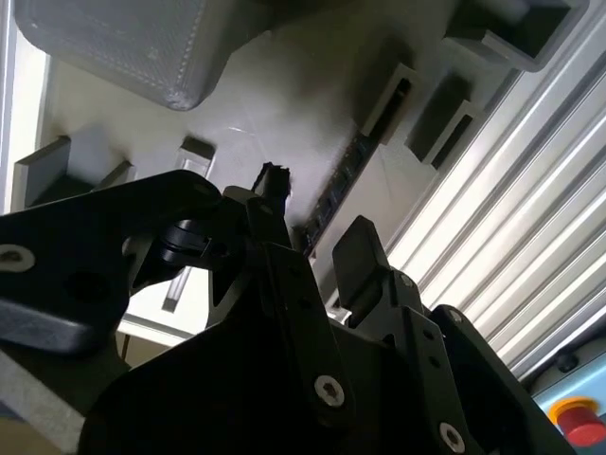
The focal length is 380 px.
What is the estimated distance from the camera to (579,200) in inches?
9.18

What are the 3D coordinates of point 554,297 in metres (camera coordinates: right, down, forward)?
(0.187, 0.052, 0.274)

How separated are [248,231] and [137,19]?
6.0cm

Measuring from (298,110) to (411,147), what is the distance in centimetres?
6.6

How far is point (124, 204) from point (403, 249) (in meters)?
0.199

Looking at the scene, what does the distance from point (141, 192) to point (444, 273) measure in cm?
22.4

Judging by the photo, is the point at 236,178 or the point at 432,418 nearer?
the point at 432,418

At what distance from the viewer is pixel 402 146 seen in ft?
0.680

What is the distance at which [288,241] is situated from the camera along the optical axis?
0.106m

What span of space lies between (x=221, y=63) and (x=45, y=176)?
0.577 ft

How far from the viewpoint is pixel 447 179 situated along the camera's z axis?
225mm

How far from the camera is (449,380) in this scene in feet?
0.260

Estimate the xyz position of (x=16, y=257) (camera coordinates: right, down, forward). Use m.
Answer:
(-0.048, 0.005, 0.062)

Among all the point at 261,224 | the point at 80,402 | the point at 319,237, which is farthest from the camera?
the point at 319,237

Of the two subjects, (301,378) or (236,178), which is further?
(236,178)

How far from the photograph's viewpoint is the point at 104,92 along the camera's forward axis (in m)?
0.189

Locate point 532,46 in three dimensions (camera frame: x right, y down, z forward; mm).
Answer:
(97, -75, 155)

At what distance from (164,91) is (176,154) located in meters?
0.148

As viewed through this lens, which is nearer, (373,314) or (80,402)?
(80,402)

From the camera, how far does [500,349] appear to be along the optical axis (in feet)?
0.995

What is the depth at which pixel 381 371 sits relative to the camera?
8.2 cm

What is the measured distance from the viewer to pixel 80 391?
0.057 metres

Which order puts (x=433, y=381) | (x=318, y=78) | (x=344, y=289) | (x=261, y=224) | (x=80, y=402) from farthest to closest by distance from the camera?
1. (x=318, y=78)
2. (x=344, y=289)
3. (x=261, y=224)
4. (x=433, y=381)
5. (x=80, y=402)
